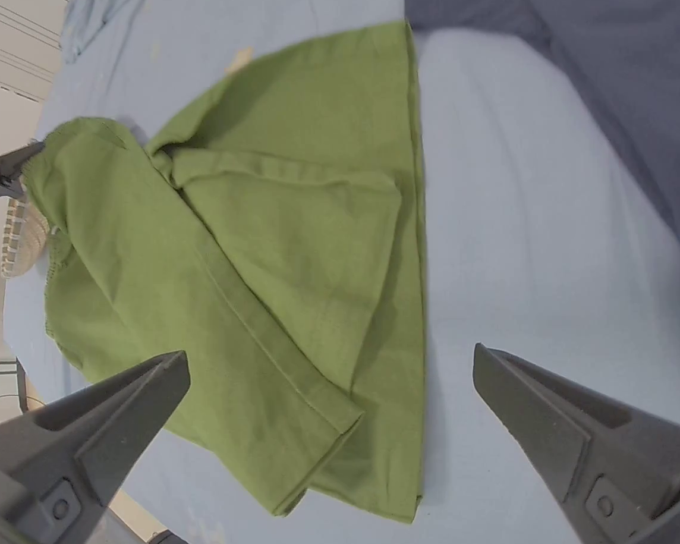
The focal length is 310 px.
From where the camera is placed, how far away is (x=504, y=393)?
8.0 centimetres

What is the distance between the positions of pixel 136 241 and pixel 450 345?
9.80 inches

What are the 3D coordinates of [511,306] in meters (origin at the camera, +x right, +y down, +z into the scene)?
(0.074, 0.017, 0.127)

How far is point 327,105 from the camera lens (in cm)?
16.4

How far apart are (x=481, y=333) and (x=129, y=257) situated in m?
0.27

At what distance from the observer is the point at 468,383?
13.4cm

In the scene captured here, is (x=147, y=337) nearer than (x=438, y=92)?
No

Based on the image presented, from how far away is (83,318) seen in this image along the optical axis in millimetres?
266

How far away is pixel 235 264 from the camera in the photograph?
18.3 cm

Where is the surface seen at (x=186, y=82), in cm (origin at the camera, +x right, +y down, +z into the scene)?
(-16.0, -18.9, 25.5)

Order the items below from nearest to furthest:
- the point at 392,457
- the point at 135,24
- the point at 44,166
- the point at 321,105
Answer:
the point at 392,457 → the point at 321,105 → the point at 44,166 → the point at 135,24

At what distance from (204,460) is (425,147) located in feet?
0.85

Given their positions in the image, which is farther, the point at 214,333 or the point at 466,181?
the point at 214,333

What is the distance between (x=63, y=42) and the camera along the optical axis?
628 mm

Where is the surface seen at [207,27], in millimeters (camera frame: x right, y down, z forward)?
(-147, -263, 252)

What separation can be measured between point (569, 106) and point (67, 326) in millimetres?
482

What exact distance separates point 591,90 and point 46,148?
54.0 cm

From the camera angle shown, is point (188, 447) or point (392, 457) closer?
point (392, 457)

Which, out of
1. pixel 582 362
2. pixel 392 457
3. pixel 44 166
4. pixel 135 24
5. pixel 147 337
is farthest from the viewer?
pixel 135 24

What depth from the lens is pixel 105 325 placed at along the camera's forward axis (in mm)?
252

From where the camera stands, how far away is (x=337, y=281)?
0.15 m

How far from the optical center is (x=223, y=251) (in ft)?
0.62

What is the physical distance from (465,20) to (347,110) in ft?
0.28
